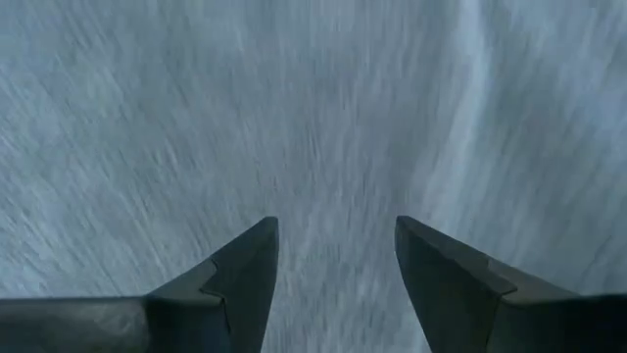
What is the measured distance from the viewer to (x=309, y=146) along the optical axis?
157mm

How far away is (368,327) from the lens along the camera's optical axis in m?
0.170

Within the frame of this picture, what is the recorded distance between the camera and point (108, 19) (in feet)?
0.499

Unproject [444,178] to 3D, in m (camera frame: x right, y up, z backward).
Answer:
(0.065, -0.001, -0.157)

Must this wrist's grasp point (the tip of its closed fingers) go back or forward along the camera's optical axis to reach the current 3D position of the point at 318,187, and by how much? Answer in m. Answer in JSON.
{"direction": "forward", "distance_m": 0.051}

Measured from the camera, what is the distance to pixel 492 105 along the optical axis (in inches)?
5.98

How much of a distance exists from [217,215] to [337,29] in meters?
0.109

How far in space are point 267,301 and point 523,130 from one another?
144 mm

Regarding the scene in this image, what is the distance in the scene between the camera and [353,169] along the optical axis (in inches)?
6.23

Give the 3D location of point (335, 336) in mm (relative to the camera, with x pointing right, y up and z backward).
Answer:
(12, -87, -172)

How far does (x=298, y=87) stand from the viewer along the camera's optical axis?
15.3 cm

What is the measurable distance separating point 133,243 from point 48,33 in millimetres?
112

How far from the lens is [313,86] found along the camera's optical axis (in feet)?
0.502

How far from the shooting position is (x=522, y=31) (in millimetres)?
147

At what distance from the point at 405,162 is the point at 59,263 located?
0.193m

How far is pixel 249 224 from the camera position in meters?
0.164

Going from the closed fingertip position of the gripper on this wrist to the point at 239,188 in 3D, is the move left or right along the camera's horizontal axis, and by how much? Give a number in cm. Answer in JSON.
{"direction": "left", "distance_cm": 4.8}

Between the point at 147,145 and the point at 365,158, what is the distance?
11.1 cm

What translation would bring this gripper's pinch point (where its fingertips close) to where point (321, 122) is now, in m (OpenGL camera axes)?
(-0.006, 0.046, -0.046)

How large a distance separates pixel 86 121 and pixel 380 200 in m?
0.155

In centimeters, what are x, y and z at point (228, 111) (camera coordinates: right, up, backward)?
(-4.2, 3.3, -15.6)

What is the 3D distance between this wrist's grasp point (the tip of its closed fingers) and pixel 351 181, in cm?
5.3
